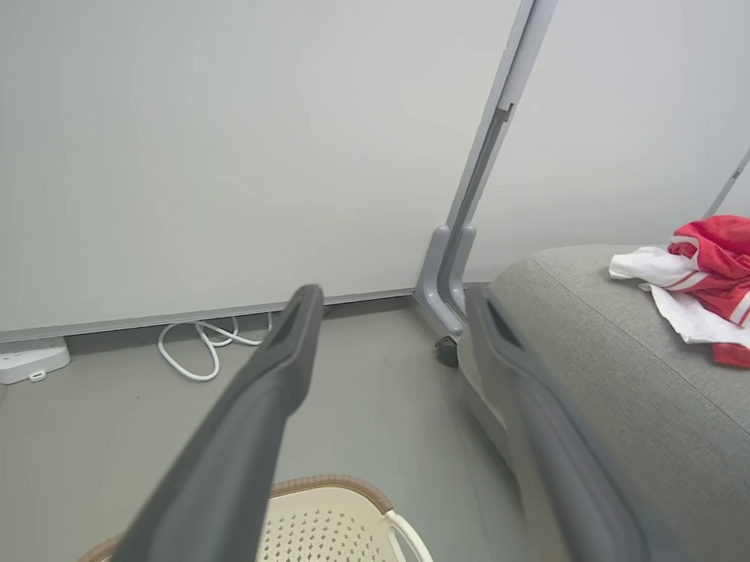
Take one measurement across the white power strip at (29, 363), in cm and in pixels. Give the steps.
True size ≈ 6.2 cm
Edge pixels: (27, 340), (32, 380)
Size in the image = √((32 - 27)² + (380 - 340)²) = 40 px
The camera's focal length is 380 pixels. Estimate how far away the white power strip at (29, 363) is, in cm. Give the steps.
Depth = focal length × true size / size in the image = 380 × 6.2 / 40 = 58.9 cm
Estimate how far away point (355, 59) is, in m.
0.547
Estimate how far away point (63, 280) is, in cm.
52.3
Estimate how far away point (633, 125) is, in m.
0.896
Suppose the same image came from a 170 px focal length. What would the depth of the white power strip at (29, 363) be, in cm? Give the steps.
Depth = focal length × true size / size in the image = 170 × 6.2 / 40 = 26.4 cm
